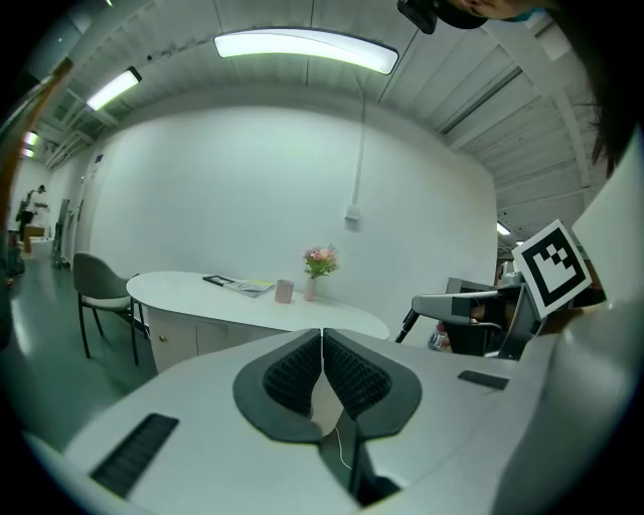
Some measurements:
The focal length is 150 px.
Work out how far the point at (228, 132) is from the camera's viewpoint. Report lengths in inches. Its depth is about 37.1 in.
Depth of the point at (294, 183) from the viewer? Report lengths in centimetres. Looks like 100.9 cm.
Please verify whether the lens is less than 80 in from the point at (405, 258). yep
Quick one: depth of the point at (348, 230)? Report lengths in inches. About 41.5 in from the camera.
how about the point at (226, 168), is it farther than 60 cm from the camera yep
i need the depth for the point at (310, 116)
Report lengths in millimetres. I'd say 1014 mm.
